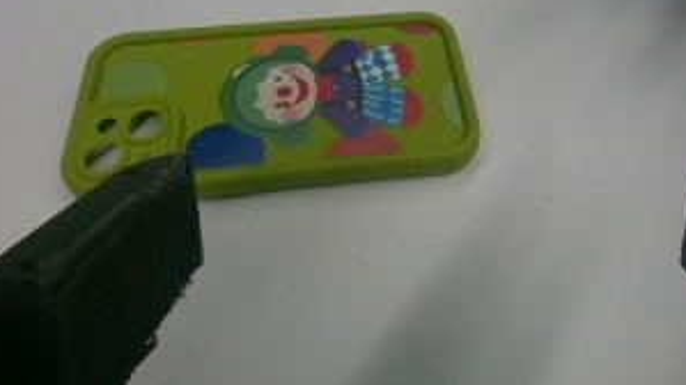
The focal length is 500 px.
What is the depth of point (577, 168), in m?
0.190
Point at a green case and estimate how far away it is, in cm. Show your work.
Location: (320, 101)
Edge pixels: (73, 122), (469, 93)
Apparent size = √((469 − 73)² + (122 − 93)²) = 397 px
True size ≈ 14.8 cm
Depth = focal length × true size / apparent size = 500 × 14.8 / 397 = 18.6 cm
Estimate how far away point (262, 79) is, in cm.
19.6
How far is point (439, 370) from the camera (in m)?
0.150
